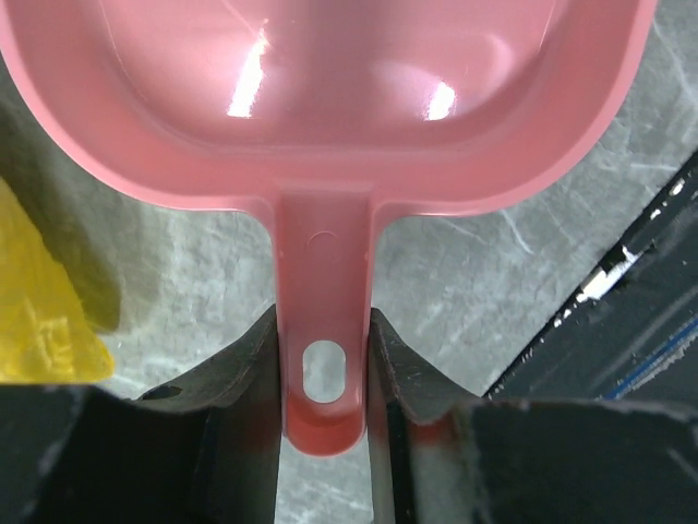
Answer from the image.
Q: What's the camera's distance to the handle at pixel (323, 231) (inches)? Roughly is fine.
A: Around 4 inches.
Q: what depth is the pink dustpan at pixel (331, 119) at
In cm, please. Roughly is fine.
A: The camera is 12 centimeters from the pink dustpan at pixel (331, 119).
